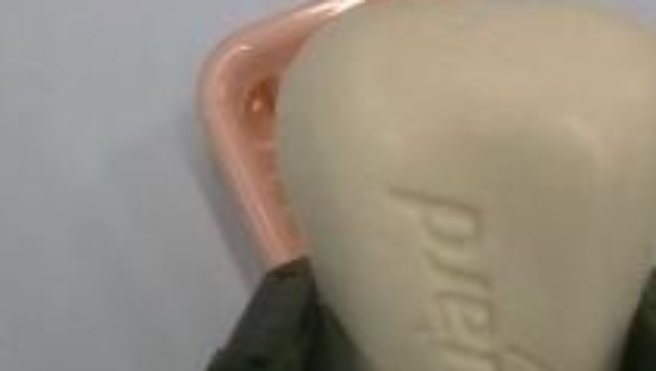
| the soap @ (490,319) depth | 8 cm |
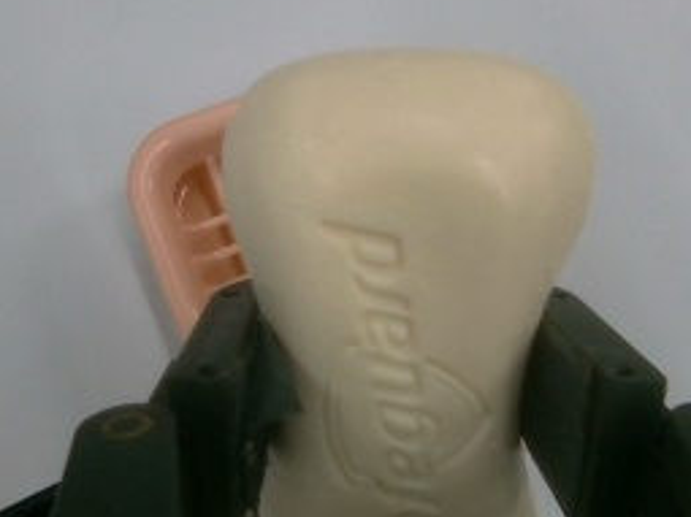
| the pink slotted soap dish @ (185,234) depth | 16 cm |
